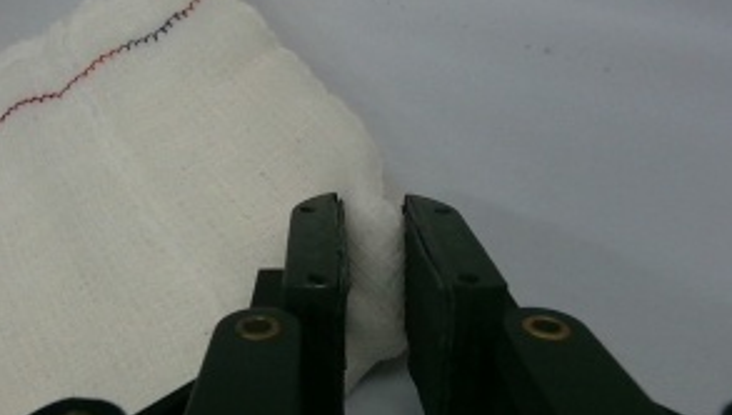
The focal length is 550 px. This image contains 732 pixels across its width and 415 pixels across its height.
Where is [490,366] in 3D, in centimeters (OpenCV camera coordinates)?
(1.6, 2.1, 7.3)

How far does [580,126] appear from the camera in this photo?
0.131 metres

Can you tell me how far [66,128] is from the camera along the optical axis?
135 millimetres

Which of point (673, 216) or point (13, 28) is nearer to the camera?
point (673, 216)

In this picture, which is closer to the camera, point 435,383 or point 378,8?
point 435,383

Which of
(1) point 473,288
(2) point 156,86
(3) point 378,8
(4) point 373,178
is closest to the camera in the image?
(1) point 473,288

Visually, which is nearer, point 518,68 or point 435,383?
point 435,383

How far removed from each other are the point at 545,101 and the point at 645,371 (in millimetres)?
64

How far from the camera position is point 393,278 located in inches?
3.60

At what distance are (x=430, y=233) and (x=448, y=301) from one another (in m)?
0.014

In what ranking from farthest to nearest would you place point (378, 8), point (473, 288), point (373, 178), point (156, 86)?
point (378, 8) > point (156, 86) > point (373, 178) > point (473, 288)

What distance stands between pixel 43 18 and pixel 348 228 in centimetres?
15.0

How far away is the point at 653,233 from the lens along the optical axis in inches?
4.58

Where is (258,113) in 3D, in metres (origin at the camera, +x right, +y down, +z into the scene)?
(-0.023, -0.020, 0.115)

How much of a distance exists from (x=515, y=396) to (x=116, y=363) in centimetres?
6.7

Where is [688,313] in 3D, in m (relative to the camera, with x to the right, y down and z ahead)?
(0.061, 0.020, 0.108)

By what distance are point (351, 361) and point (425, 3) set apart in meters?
0.107

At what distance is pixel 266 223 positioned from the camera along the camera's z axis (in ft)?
0.324

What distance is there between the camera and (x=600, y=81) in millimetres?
136

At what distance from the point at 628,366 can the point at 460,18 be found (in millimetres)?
96

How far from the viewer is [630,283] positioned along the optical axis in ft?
0.368

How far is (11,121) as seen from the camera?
0.488 feet

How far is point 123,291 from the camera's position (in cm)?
9.7
